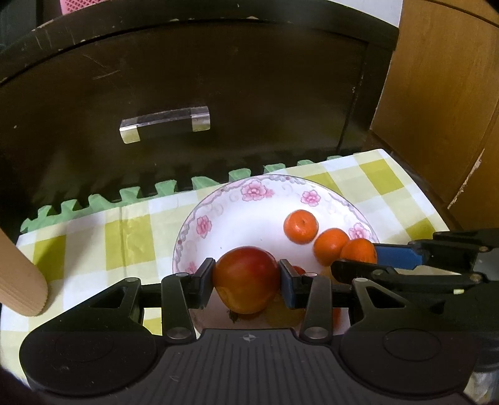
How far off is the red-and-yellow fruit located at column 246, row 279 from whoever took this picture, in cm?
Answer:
12.5 centimeters from the camera.
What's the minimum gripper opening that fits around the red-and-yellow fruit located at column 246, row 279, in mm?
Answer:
Somewhere near 39 millimeters.
